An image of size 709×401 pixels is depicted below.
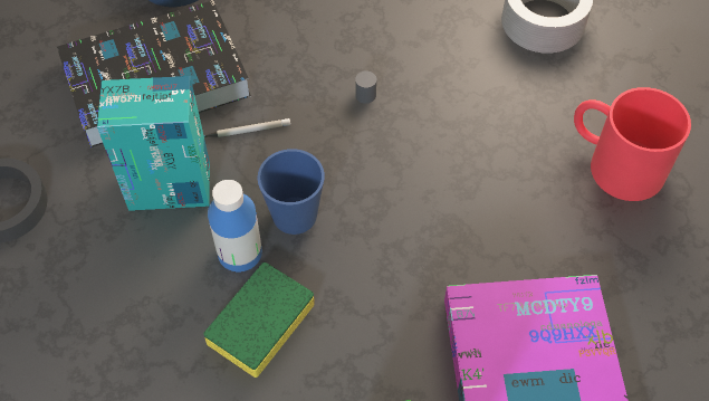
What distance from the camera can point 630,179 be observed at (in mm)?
1066

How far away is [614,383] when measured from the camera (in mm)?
947

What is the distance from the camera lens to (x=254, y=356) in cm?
96.9

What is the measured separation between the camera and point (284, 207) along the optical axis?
1.010m

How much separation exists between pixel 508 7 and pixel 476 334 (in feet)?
1.464

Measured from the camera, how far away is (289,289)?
1.009 m

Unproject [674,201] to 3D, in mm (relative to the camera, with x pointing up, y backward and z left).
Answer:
(-1, -1099, -365)

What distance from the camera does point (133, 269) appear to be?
3.454 feet

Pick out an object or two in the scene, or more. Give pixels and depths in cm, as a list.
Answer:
- bottle (235, 227): 97.6 cm
- sponge (259, 318): 99.1 cm
- book (154, 55): 117.1 cm
- box (155, 142): 98.5 cm

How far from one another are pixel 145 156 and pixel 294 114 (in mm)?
225

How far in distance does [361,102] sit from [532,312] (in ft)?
1.138

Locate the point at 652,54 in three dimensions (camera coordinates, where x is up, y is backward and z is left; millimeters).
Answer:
(184, -1216, -376)

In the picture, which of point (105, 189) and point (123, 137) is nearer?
point (123, 137)

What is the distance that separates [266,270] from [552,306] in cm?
30.1

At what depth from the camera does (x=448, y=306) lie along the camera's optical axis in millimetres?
1004

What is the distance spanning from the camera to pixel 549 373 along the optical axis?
0.953m
